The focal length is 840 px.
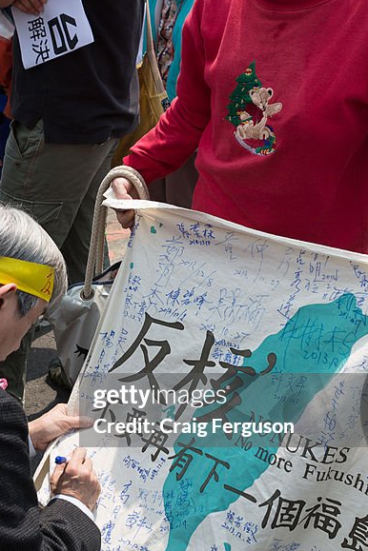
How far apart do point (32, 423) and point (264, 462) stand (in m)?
0.60

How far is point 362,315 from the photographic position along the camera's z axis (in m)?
1.69

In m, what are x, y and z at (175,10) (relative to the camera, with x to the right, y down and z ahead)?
(-0.04, -1.19, 3.74)

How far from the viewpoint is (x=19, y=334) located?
1662 millimetres

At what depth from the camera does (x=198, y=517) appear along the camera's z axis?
67.9 inches

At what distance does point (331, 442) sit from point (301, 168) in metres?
0.56

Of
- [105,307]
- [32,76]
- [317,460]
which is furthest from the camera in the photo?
[32,76]

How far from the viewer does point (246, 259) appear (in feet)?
6.02

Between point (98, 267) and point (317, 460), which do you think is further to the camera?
point (98, 267)

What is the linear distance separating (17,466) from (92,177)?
1359mm

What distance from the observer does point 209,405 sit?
1807mm

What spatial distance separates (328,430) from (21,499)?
602 mm

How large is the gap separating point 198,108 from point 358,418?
2.83 ft

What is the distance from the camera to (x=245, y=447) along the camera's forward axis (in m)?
1.74

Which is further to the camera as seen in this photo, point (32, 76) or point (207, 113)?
point (32, 76)

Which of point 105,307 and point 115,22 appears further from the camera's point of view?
point 115,22

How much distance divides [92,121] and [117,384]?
927 mm

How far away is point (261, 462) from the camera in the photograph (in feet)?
5.62

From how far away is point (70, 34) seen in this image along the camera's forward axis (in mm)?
2399

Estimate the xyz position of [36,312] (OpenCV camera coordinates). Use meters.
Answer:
(-0.30, 0.07, 1.69)

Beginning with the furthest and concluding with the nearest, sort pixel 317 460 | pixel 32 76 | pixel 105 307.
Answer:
pixel 32 76
pixel 105 307
pixel 317 460

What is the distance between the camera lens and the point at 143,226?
1.96 meters

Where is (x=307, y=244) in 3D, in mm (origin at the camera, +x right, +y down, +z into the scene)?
(252, -65, 1733)
